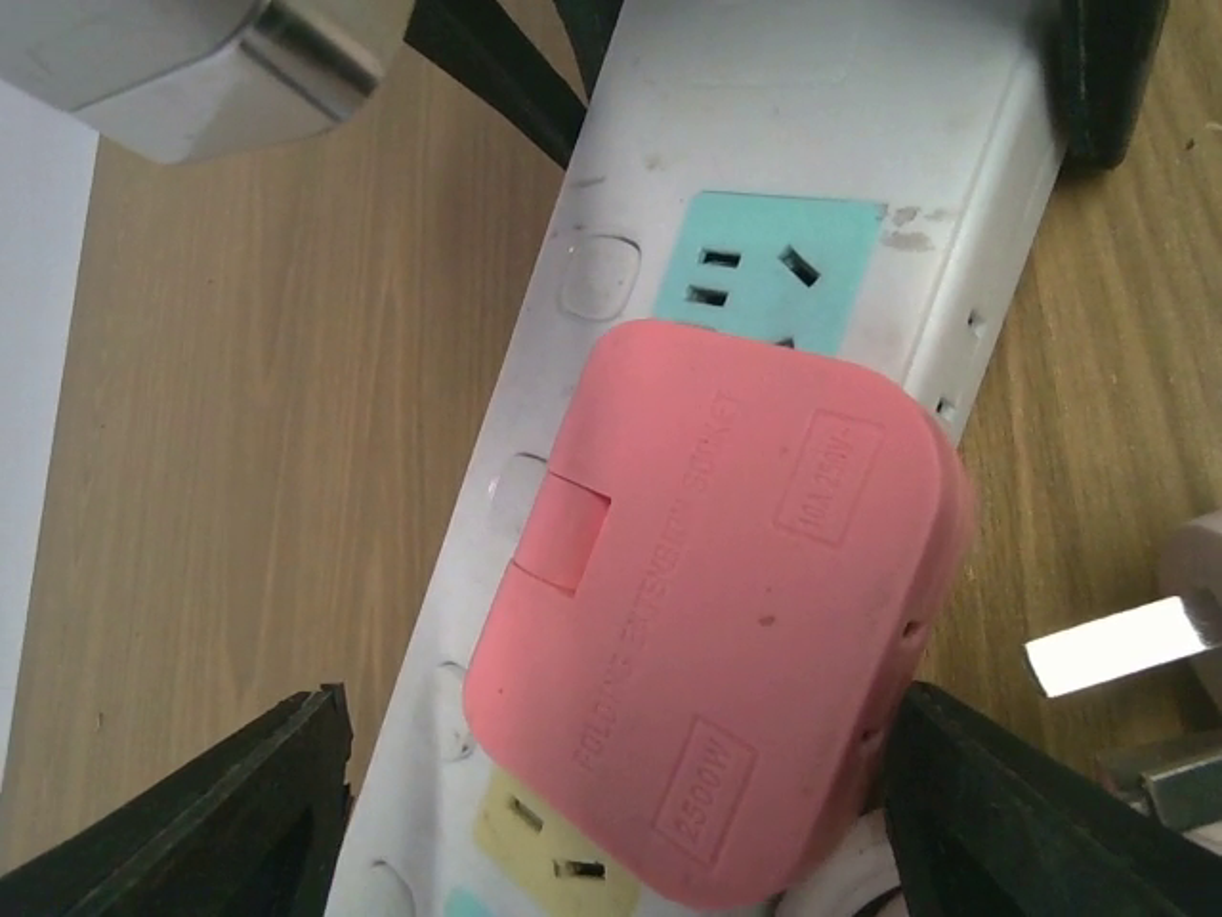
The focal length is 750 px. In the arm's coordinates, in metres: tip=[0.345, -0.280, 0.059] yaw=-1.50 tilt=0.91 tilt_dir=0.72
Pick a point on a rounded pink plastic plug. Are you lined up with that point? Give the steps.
Rounded pink plastic plug: pixel (716, 612)
Spot straight below the gripper: (614, 735)
Offset right in the image ≈ 0.016 m
Offset up in the image ≈ 0.015 m
Image right, in the arm's axes = (cos(yaw), sin(yaw)) = (cos(-1.50), sin(-1.50)) = (0.071, -0.997)
Image up, in the arm's axes = (-sin(yaw), cos(yaw)) = (0.997, 0.071)
Move = offset right × image right + offset up × image up = 0.016 × (0.071, -0.997) + 0.015 × (0.997, 0.071) = (0.016, -0.015) m
New position = tip + move = (0.345, -0.280) + (0.016, -0.015) = (0.361, -0.295) m
Length of the move = √(0.016² + (-0.015)²) = 0.022 m
Lined up (within 0.02 m)? 0.022 ≥ 0.02, so no
